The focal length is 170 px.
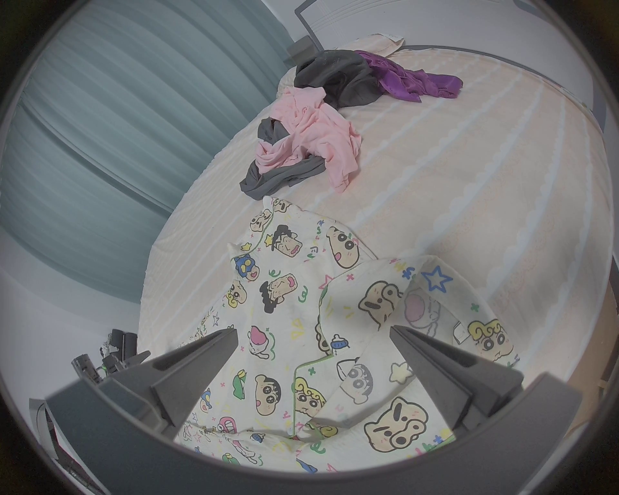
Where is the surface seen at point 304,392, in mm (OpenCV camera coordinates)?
(-5, 151, 140)

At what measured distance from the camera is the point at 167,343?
1.161 ft

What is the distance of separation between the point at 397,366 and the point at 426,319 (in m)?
0.050

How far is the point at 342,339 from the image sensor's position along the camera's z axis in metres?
0.146

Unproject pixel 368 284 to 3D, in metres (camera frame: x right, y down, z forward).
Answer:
(0.054, 0.032, 0.144)

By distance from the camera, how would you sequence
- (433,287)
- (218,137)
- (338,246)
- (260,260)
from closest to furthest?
(433,287), (338,246), (260,260), (218,137)

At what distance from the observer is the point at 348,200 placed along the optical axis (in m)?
0.224

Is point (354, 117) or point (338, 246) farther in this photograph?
point (354, 117)

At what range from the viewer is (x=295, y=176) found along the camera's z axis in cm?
29.6

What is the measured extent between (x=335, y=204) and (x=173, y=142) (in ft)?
4.672

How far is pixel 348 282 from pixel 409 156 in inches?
7.87

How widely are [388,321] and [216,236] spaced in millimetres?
415

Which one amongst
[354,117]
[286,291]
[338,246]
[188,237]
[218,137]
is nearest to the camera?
[338,246]

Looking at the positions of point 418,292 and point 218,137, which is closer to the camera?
point 418,292

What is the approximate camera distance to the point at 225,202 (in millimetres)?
450

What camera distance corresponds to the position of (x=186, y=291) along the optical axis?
37.9cm

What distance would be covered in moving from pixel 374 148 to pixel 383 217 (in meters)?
0.139

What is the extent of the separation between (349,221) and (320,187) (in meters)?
0.093

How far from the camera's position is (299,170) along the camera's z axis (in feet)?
0.917

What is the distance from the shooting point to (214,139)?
1.025 meters

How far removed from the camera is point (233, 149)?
69.7cm

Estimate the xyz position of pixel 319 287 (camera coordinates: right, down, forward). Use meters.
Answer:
(0.012, 0.044, 0.184)

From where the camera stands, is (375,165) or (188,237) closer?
(375,165)
